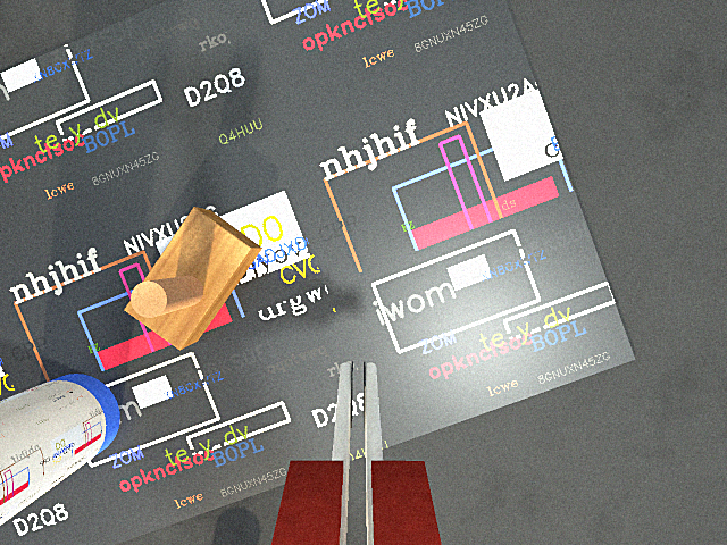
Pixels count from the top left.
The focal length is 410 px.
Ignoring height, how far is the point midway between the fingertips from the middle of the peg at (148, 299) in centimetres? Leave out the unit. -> 11.4
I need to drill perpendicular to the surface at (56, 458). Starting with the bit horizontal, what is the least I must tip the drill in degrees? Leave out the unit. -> 0
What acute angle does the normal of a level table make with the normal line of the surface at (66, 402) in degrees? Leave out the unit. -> 90
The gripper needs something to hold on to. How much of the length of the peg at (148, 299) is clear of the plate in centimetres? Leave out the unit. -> 4.4
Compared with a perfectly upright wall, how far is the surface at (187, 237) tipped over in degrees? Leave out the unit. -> 90
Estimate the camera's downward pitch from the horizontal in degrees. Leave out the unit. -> 86
